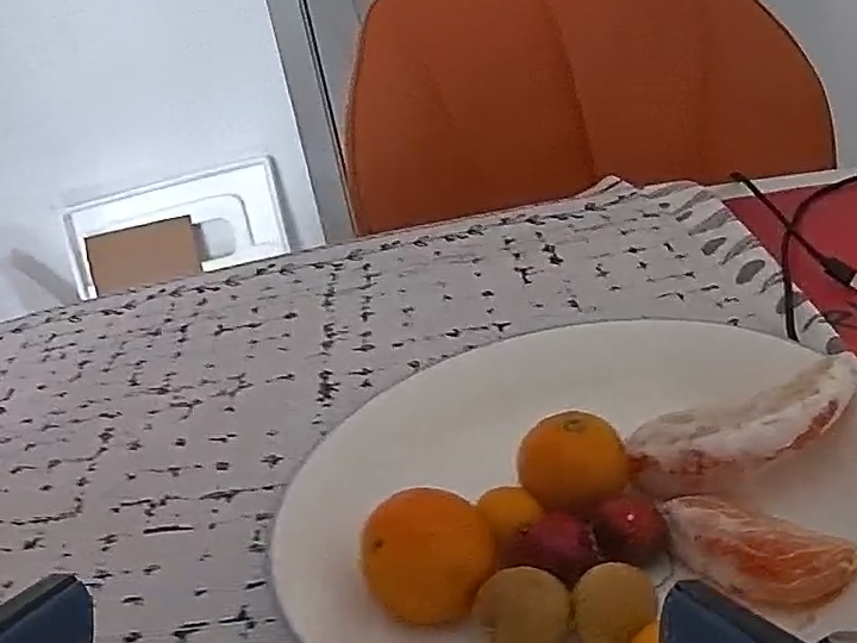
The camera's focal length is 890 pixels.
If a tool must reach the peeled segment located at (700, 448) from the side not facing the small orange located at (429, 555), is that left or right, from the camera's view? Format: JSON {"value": "right"}
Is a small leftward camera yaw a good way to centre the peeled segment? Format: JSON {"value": "no"}
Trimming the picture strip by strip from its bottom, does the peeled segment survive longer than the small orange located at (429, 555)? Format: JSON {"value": "yes"}
